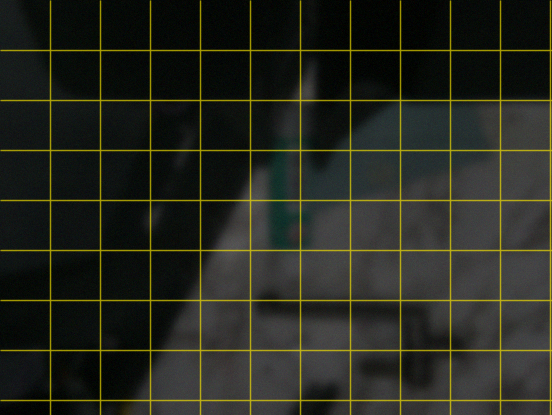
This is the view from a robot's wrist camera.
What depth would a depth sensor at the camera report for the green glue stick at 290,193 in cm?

approximately 13.5 cm

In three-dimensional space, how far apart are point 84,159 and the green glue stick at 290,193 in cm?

approximately 43.7 cm

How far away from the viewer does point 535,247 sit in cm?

approximately 34.6 cm

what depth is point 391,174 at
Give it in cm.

approximately 37.4 cm

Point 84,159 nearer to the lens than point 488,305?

nope

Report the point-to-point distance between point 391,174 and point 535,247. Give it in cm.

approximately 16.4 cm

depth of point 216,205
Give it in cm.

approximately 43.7 cm

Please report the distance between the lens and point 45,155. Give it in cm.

approximately 48.8 cm

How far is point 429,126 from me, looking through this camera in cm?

approximately 35.8 cm

